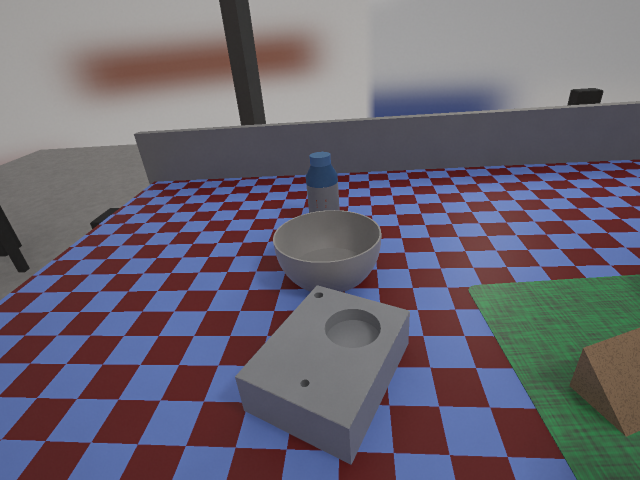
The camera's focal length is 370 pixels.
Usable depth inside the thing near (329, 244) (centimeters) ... 5 cm
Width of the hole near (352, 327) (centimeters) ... 5 cm
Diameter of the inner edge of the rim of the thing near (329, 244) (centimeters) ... 12 cm
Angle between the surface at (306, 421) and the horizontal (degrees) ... 90 deg
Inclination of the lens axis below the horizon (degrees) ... 29 deg
